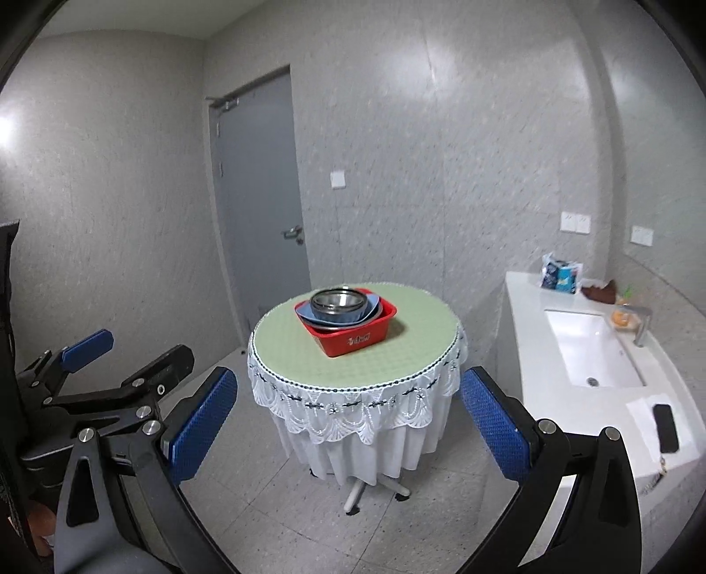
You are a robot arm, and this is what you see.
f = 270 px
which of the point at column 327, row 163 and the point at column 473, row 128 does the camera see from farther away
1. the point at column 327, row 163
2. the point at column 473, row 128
1. the point at column 327, row 163
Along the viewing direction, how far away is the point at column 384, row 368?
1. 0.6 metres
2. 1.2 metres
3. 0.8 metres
1. 0.6 metres
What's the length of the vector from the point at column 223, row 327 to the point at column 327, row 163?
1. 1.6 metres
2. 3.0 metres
1. 1.6 metres
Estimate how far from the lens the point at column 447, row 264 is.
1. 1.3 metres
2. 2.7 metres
1. 1.3 metres
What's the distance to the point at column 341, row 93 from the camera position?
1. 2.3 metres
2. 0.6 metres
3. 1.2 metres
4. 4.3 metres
3. 1.2 metres
